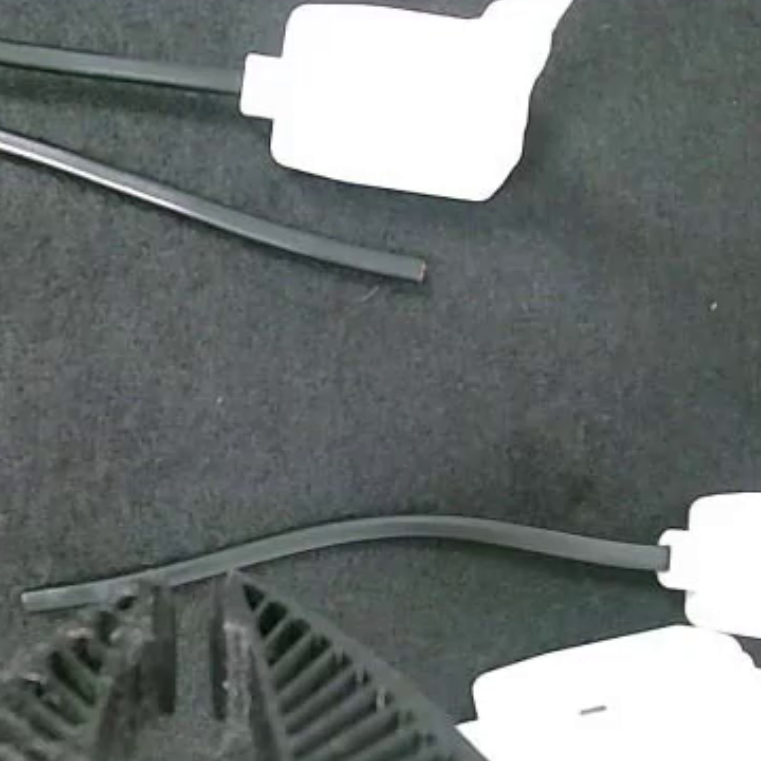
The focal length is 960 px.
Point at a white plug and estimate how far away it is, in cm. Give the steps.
Location: (379, 96)
Edge pixels: (242, 93), (531, 93)
Size in the image = 531 - 242 = 289 px
True size ≈ 5.7 cm
Depth = focal length × true size / size in the image = 960 × 5.7 / 289 = 18.9 cm
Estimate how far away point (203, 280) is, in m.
0.201
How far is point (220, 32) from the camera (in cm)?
20.5
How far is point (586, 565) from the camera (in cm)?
19.6
